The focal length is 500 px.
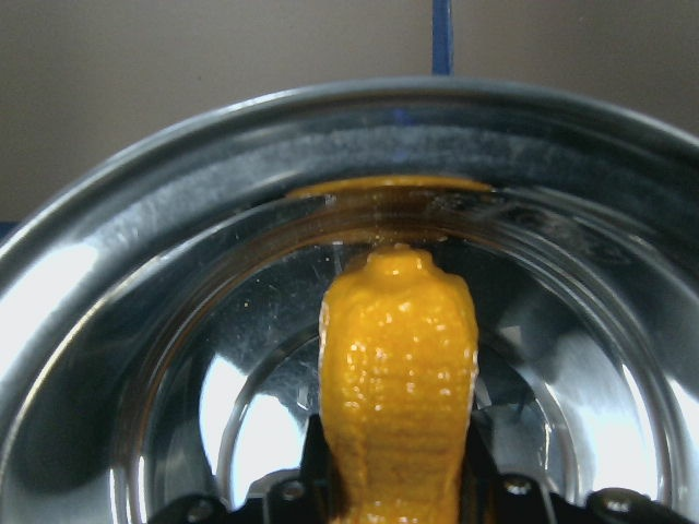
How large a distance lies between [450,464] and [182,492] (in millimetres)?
109

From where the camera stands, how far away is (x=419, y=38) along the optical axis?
22.9cm

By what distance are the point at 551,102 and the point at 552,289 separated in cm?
8.6

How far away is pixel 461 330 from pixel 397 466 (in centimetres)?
3.8

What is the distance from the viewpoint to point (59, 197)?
0.347ft

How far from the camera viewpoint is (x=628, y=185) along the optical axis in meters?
0.11

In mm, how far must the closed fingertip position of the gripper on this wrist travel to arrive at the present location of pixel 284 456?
53

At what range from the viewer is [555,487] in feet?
0.64

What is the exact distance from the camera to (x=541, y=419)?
19.5 centimetres

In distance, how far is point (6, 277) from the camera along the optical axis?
0.11 metres

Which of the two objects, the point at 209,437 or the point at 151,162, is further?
the point at 209,437

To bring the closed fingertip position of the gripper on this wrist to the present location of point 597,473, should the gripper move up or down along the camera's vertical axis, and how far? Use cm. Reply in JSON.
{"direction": "down", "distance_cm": 1.9}

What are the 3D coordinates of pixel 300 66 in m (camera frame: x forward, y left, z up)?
(0.232, 0.025, 0.089)

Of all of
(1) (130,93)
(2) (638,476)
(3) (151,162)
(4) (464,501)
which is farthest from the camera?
(1) (130,93)

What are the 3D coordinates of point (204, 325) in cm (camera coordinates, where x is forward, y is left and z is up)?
(17.1, 5.1, -2.3)

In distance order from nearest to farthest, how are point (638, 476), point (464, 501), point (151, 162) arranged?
point (151, 162)
point (464, 501)
point (638, 476)

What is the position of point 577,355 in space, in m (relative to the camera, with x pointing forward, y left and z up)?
(0.182, -0.080, -0.035)

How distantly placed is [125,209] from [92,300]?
0.03 meters

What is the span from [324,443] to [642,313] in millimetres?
102

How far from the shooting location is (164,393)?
0.570 feet

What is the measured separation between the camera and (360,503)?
0.426 feet

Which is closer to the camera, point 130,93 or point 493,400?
point 493,400

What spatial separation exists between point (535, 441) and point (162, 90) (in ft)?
0.73

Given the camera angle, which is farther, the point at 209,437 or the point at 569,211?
the point at 209,437

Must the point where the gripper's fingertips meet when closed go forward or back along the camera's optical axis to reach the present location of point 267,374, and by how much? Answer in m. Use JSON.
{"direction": "forward", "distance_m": 0.030}

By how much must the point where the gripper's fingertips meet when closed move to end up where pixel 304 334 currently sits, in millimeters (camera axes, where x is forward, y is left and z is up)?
(28, 30, 32)

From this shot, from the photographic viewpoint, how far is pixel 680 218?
0.372 ft
